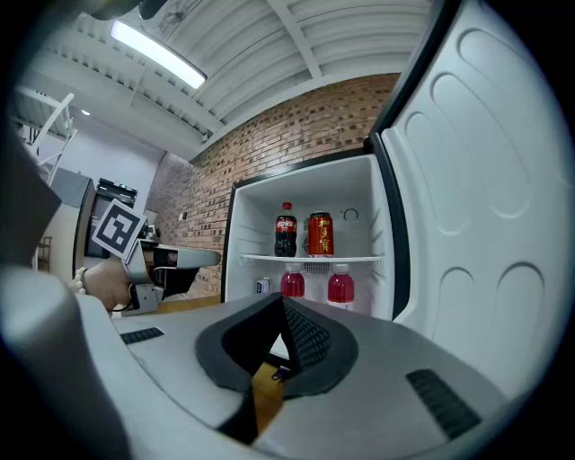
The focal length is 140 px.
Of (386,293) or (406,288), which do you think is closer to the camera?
(406,288)

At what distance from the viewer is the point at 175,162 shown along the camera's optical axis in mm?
2179

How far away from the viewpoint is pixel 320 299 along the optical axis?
412 millimetres

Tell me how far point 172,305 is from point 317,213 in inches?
27.90

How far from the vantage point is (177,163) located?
220.6cm

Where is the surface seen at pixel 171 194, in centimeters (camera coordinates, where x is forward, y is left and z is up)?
(201.2, 215.9, 61.7)

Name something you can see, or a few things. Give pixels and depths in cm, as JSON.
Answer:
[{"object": "cola bottle", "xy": [287, 230], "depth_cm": 36.5}, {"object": "red can", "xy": [320, 235], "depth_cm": 32.7}]

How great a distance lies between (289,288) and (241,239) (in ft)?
0.65

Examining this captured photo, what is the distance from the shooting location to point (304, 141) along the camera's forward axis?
832mm

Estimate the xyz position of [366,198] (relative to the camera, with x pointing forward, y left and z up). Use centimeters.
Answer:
(36.5, -23.0, 8.8)

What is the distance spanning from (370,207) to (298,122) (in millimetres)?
969

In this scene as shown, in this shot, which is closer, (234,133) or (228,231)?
(228,231)

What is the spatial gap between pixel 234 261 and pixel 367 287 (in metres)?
0.39

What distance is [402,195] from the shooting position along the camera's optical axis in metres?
0.13

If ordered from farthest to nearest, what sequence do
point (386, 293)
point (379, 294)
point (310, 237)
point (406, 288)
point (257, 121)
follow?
1. point (257, 121)
2. point (310, 237)
3. point (379, 294)
4. point (386, 293)
5. point (406, 288)

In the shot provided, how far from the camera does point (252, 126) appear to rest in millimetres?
1173

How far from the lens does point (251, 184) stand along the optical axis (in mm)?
376

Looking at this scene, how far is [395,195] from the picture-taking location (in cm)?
15.2
